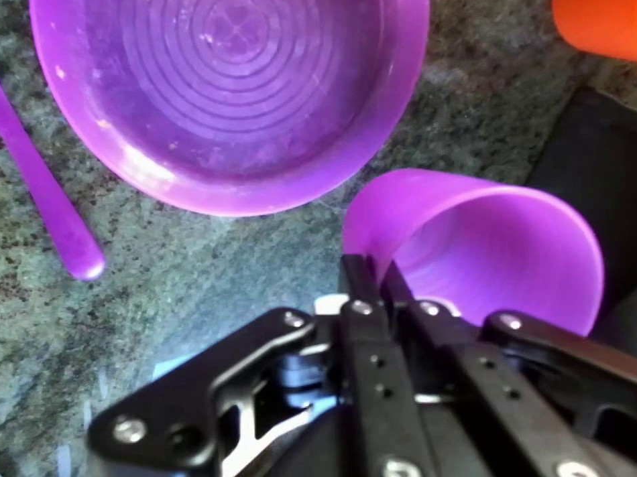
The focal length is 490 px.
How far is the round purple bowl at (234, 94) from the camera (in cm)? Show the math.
Actual size ≈ 17.1 cm
Edges: (58, 105), (406, 105)
Size in pixels = 406 − 58 = 348 px
Distance = focal length × actual size / size in pixels = 490 × 17.1 / 348 = 24.1 cm
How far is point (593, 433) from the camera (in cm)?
10.2
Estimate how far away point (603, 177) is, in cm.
28.9
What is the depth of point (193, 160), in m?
0.269
